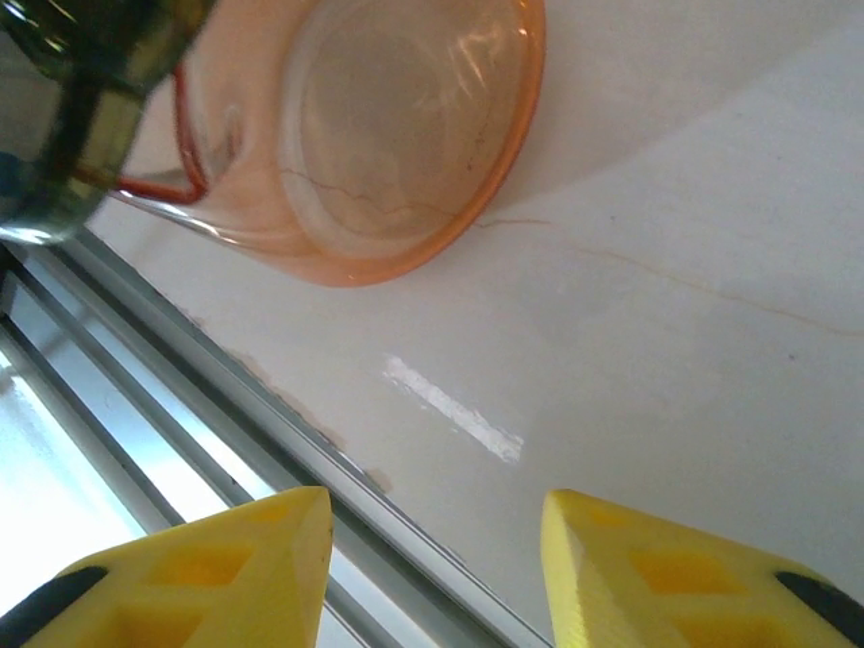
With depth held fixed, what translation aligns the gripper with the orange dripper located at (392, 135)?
1.3 centimeters left, 5.3 centimeters up.
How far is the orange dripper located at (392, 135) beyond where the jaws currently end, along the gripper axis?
8.5 centimeters.
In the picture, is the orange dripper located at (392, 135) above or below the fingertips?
Above.
